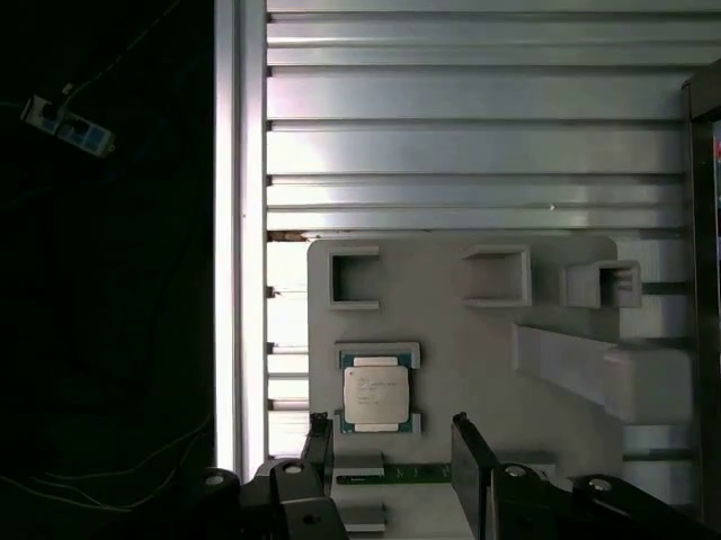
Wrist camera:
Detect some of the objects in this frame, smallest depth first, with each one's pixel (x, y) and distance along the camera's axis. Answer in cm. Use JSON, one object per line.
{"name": "green RAM stick", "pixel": [395, 473], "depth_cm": 29.3}
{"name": "silver CPU processor", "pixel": [376, 392], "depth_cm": 29.4}
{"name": "white power strip", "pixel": [97, 141], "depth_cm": 111.5}

